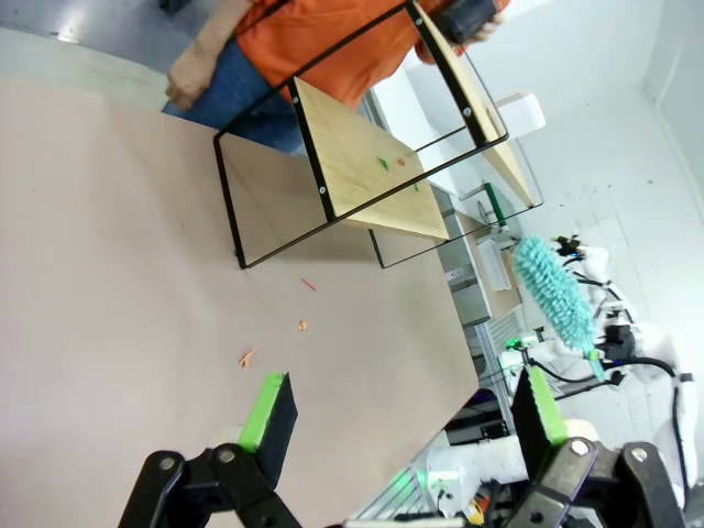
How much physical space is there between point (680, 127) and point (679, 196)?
1.930 feet

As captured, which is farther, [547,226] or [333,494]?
[547,226]

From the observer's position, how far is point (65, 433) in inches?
10.26

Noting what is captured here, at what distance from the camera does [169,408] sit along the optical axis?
36.9 cm

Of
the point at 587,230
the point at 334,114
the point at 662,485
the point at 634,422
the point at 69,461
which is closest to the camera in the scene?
the point at 662,485

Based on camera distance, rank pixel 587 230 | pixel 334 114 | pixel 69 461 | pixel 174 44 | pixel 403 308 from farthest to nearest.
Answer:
pixel 587 230 > pixel 174 44 > pixel 403 308 > pixel 334 114 > pixel 69 461

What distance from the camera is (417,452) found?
797 mm

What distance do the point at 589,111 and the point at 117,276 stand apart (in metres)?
3.558

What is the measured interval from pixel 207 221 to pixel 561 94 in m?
3.043

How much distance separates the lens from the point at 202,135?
577mm

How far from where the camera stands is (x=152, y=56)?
1.248 metres

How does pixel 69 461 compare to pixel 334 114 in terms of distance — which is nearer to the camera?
pixel 69 461

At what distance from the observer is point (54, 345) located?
282 millimetres

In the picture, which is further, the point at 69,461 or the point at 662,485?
the point at 69,461

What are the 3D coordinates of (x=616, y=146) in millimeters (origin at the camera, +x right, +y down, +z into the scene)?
(2093, -1123, 2640)

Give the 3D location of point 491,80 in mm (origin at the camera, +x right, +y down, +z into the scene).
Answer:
(892, -1385, 2361)

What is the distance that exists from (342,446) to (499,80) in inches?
103.27

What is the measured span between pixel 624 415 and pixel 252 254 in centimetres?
268.8

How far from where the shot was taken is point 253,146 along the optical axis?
0.698 m

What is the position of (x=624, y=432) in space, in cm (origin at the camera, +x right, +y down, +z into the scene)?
(180.2, 101.2, 216.1)

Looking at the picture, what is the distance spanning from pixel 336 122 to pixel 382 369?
504 mm

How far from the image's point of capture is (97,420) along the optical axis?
29.4cm

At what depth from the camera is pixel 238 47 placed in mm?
548
